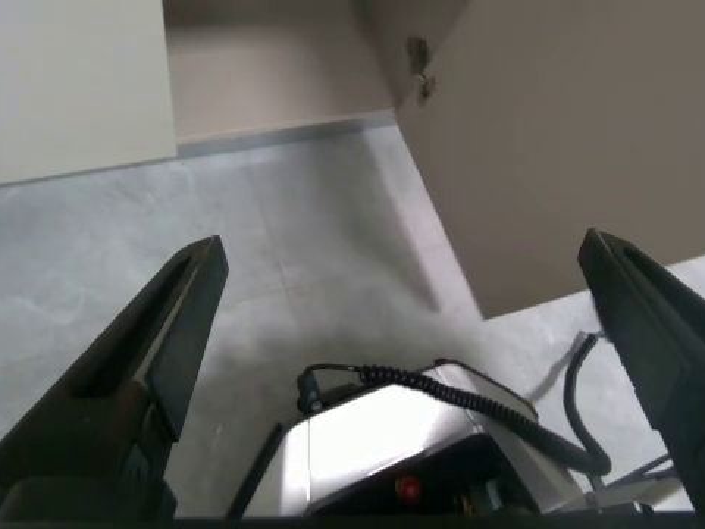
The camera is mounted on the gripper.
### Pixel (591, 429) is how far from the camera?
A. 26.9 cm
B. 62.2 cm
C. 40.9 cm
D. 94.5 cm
D. 94.5 cm

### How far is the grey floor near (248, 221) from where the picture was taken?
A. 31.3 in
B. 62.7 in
A. 31.3 in

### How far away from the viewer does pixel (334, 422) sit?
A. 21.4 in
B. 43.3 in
A. 21.4 in

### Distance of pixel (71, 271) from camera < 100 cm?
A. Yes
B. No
A. Yes

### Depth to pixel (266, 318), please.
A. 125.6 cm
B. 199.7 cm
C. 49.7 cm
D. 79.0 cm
D. 79.0 cm

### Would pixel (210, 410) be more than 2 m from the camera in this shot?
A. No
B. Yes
A. No

